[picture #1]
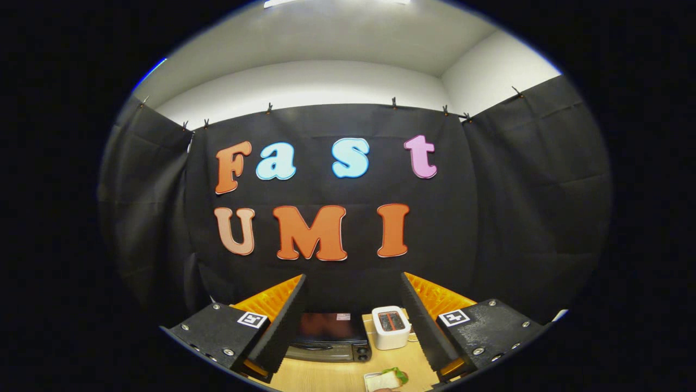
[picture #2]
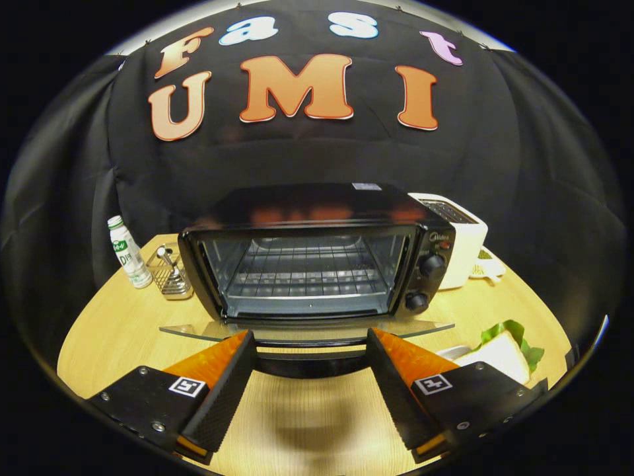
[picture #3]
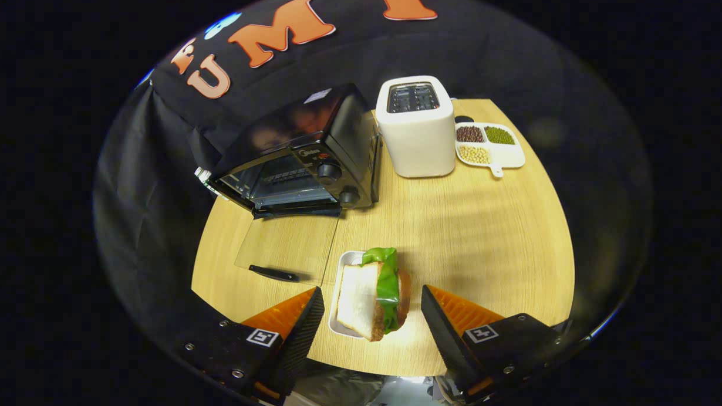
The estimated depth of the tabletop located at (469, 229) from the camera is 281 mm.
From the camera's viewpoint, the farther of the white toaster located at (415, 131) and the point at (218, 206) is the point at (218, 206).
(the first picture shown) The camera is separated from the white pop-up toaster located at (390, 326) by 466 mm.
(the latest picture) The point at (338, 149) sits 253 mm from the camera.
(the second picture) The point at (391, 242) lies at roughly 286 mm from the camera.
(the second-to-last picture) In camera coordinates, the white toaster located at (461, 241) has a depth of 317 mm.
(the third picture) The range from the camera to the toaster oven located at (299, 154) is 242 mm.
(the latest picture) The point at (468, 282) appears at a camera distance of 234 mm.
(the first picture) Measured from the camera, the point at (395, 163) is 879 mm away.
